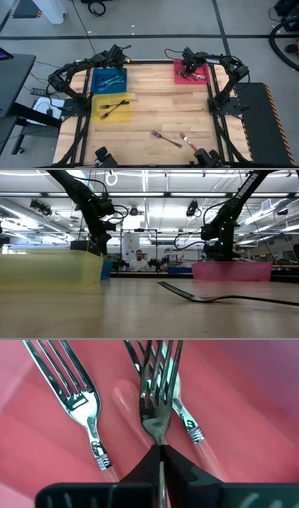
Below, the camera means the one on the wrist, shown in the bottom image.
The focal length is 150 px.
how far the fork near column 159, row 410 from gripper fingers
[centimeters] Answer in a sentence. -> The distance separating the fork near column 159, row 410 from the fingertips is 2.9cm.
